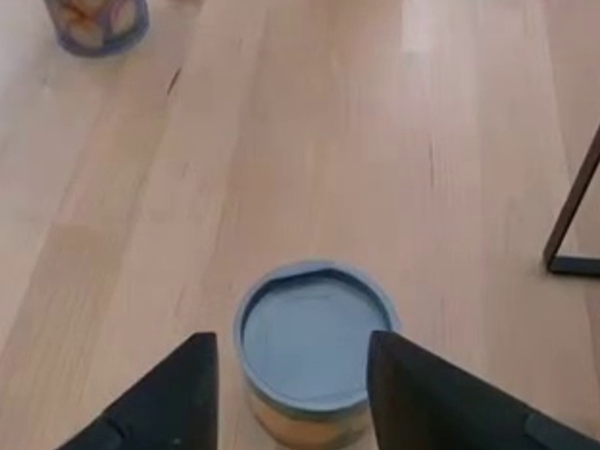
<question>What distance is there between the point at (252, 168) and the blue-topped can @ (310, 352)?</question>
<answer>6.2 inches</answer>
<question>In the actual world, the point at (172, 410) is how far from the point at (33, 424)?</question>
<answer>9.8 inches</answer>
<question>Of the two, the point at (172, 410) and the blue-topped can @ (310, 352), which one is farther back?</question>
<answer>The blue-topped can @ (310, 352)</answer>
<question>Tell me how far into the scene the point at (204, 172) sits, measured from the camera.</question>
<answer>14.4 inches</answer>
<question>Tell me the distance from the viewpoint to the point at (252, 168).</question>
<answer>14.5 inches</answer>
